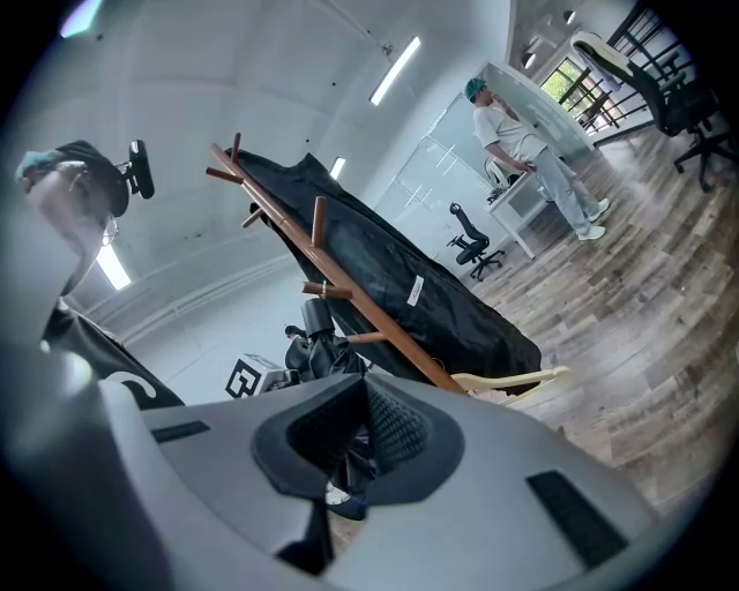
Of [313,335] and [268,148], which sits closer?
[313,335]

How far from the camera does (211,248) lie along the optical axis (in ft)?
7.646

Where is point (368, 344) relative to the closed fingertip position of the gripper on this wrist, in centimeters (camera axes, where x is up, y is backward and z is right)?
(-8.0, -33.8, 0.5)

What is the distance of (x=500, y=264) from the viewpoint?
2.195 m

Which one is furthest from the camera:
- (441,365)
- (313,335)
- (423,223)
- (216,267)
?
(423,223)

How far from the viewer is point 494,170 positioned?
1.482m

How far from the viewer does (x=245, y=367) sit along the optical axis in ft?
0.629

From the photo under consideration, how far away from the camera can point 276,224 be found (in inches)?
13.26

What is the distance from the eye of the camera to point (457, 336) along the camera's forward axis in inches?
11.10

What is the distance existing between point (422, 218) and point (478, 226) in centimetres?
114.2

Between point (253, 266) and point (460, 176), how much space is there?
4224 mm

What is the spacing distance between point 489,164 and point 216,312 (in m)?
4.480

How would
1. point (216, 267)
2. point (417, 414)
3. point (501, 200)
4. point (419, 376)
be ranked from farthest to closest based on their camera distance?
point (216, 267)
point (501, 200)
point (419, 376)
point (417, 414)

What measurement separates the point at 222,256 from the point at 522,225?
538.5cm

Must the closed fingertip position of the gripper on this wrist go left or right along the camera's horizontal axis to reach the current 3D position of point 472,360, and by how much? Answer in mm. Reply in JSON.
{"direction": "right", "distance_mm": 204}

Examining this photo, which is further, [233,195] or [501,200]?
[233,195]

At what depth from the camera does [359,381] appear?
3.88 inches

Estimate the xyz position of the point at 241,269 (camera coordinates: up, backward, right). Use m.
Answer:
(0.446, -2.765, -2.340)

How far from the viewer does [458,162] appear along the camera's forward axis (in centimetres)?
254.6

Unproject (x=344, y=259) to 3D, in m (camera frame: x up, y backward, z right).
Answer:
(0.064, -0.318, -0.046)

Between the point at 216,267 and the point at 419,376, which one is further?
the point at 216,267

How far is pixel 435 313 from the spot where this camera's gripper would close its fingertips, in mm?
216

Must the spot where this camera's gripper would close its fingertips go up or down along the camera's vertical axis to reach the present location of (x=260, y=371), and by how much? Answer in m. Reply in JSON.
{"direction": "down", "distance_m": 0.045}

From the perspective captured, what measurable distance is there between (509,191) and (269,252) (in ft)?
13.253

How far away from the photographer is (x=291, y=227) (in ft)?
1.070

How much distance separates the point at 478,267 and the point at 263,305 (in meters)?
3.756

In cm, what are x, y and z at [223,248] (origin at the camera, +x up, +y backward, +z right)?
(81.1, -254.3, -262.8)
